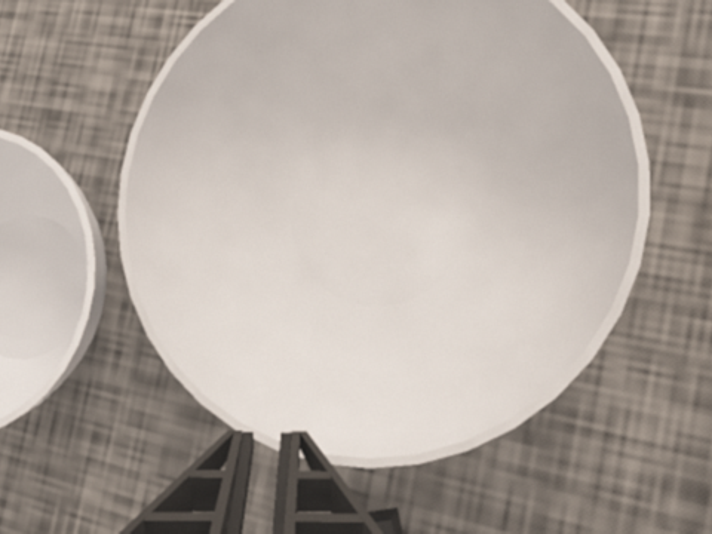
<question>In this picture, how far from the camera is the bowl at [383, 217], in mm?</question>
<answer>248 mm from the camera.</answer>
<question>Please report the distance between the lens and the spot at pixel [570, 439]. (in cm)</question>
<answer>Maybe 23.0 cm.</answer>
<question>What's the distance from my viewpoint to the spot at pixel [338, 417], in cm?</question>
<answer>It's 22.0 cm away.</answer>
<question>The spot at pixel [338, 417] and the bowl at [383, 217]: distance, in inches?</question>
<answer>Roughly 3.2 in.</answer>
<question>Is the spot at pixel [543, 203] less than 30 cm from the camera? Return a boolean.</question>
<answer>true</answer>
